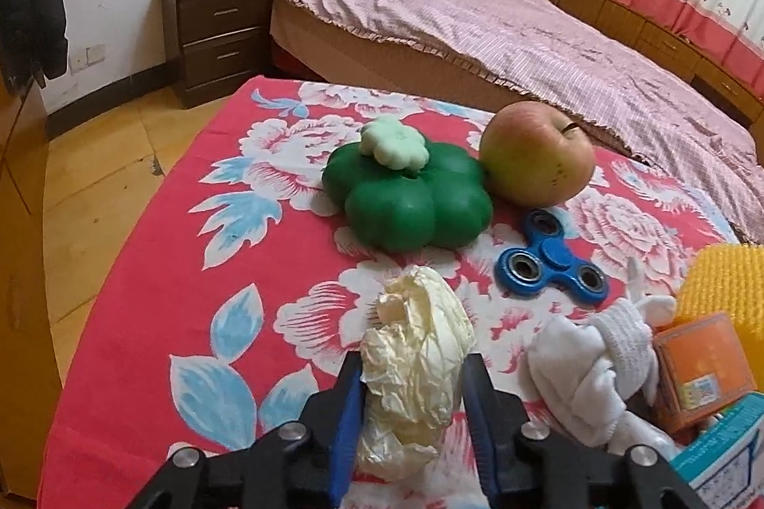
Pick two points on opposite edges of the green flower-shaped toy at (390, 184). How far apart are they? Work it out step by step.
Actual size ≈ 9.2 cm
Endpoints: (329, 157), (484, 228)
Apparent size = sqrt((484 - 329)^2 + (228 - 157)^2) = 170 px
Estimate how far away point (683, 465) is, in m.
0.095
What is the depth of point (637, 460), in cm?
6.3
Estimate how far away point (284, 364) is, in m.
0.138
